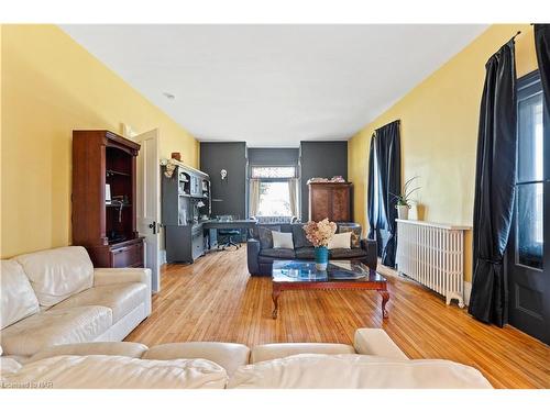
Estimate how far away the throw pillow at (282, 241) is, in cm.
467.2
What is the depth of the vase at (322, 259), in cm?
343.0
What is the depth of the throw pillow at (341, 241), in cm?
456.2
